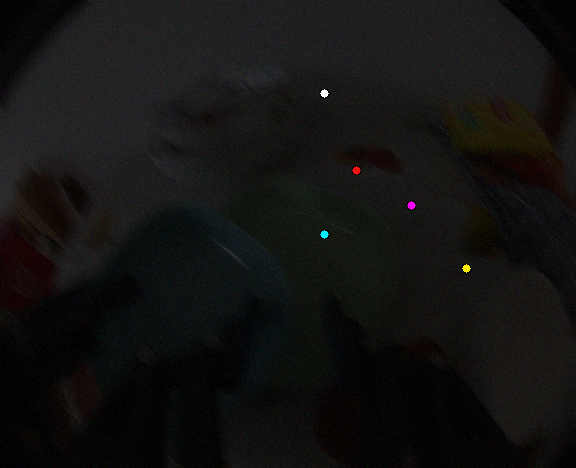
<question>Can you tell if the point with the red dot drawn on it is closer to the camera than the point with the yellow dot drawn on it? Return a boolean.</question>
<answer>false</answer>
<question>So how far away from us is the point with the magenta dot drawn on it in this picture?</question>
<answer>20.0 centimeters</answer>
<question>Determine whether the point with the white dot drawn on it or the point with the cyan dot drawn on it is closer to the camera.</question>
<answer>the point with the cyan dot drawn on it</answer>
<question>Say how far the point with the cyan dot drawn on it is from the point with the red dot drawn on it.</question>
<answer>10.0 centimeters</answer>
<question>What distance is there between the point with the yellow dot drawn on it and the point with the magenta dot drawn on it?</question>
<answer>8.4 centimeters</answer>
